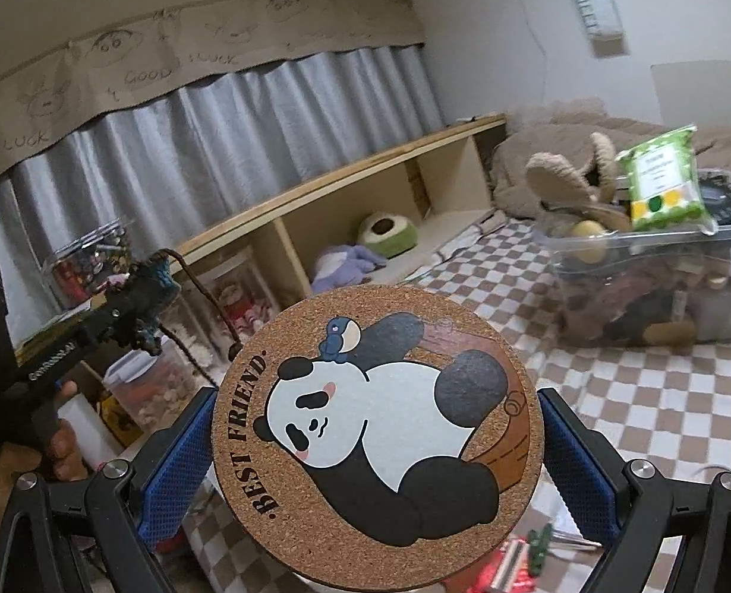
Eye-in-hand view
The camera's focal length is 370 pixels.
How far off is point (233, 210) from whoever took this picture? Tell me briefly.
The camera is separated from point (233, 210) by 91.5 cm.
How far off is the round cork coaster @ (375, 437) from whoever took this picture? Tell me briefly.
The camera is separated from the round cork coaster @ (375, 437) by 8.9 cm.
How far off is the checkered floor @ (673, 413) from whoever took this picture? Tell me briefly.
The camera is separated from the checkered floor @ (673, 413) by 31.7 cm.
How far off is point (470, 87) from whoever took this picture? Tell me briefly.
The camera is separated from point (470, 87) by 124.2 cm.
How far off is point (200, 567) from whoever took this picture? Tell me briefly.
The camera is separated from point (200, 567) by 34.9 cm.
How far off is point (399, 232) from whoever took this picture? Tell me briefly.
The camera is separated from point (399, 232) by 97.1 cm.
